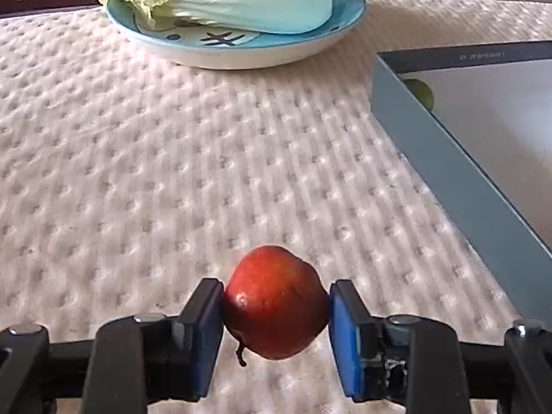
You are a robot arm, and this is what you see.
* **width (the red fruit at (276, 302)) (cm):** 2.7
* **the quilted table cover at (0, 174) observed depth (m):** 0.294
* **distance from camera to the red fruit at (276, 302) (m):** 0.138
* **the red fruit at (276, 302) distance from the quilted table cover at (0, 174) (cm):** 22.4
